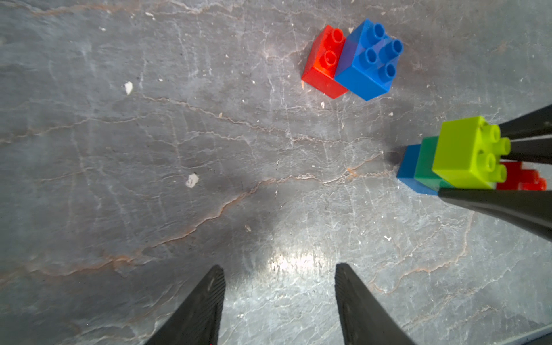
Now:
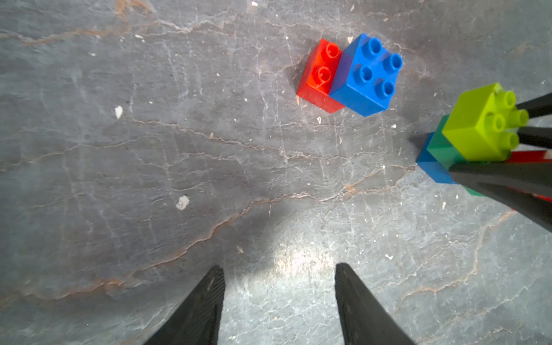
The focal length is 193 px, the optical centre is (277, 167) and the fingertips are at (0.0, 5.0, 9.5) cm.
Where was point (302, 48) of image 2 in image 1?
[307, 35]
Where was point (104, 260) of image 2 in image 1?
[112, 237]
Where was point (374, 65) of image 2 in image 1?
[378, 49]
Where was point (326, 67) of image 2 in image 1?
[332, 51]
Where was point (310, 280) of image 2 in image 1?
[315, 259]
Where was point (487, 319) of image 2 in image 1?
[475, 299]
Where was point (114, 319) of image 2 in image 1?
[123, 297]
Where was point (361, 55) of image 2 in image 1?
[366, 39]
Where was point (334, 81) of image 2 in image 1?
[339, 65]
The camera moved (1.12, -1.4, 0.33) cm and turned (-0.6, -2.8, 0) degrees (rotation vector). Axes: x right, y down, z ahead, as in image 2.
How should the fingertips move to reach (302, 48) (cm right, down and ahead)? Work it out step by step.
Same point in image 1: (307, 35)
Lens distortion: small
Corrected for the turn = (307, 35) rotated by (0.6, 2.8, 0) degrees = (317, 31)
Shift in y = 31 - 48 = -17 px
Pixels from centre = 31 - 167 = -136 px
Depth = (focal length · move down - pixels from centre · move ahead) / shift = (193 · (-1.4) - (-136) · 0.33) / (-17) = (-270.2 - (-44.88)) / (-17) = -225.32 / (-17) = 13.3 cm
Right of the camera ≈ 1.7 cm
Down from the camera ≈ -7.8 cm
Offset = (right, down, depth) - fingertips = (1.7, -7.8, 13.3) - (0.0, 5.0, 9.5) = (1.7, -12.8, 3.8) cm
Between the fingers? no
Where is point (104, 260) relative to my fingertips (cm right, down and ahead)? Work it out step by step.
Same point in image 1: (112, 237)
Lens distortion: small
Corrected for the turn = (112, 237) rotated by (0.6, 2.8, 0) degrees = (128, 232)
Shift in y = 232 - 260 = -28 px
Pixels from centre = 232 - 167 = 65 px
Depth = (focal length · move down - pixels from centre · move ahead) / shift = (193 · (-1.4) - 65 · 0.33) / (-28) = (-270.2 - 21.45) / (-28) = -291.65 / (-28) = 10.4 cm
Right of the camera ≈ -9.4 cm
Down from the camera ≈ 4.7 cm
Offset = (right, down, depth) - fingertips = (-9.4, 4.7, 10.4) - (0.0, 5.0, 9.5) = (-9.4, -0.3, 0.9) cm
Between the fingers? no
